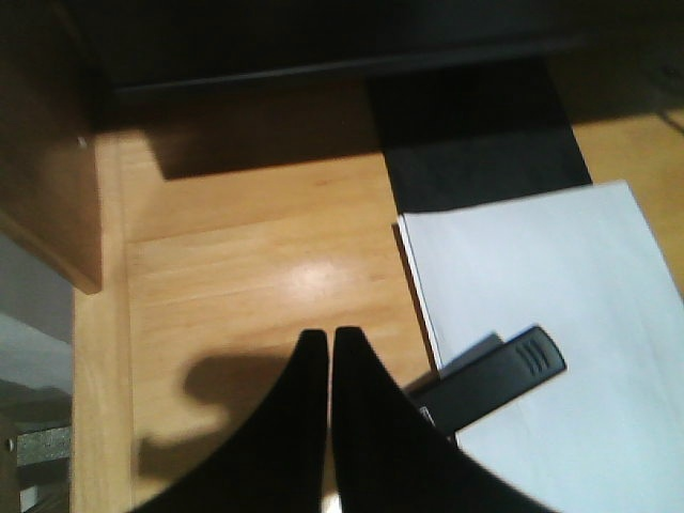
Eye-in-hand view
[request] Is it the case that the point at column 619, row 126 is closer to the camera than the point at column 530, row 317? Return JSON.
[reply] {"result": false}
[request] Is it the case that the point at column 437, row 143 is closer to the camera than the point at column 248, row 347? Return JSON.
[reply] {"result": false}
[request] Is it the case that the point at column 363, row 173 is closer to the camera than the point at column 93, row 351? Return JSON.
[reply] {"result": false}
